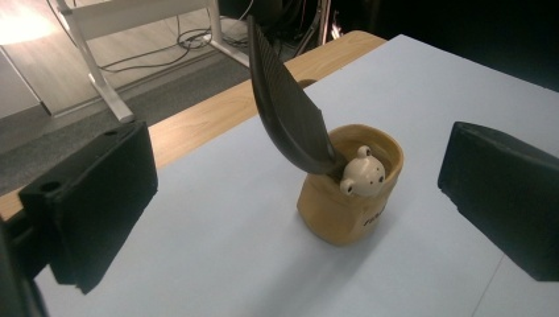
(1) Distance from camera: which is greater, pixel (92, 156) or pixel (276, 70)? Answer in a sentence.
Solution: Pixel (276, 70) sits farther back.
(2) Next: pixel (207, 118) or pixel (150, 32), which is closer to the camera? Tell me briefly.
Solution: Closer: pixel (207, 118)
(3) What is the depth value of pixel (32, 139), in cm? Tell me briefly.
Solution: Roughly 125.7 cm.
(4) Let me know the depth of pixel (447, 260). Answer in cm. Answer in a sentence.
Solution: I'd say 25.1 cm.
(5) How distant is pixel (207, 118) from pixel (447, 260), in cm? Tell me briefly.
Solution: 33.2 cm or so.
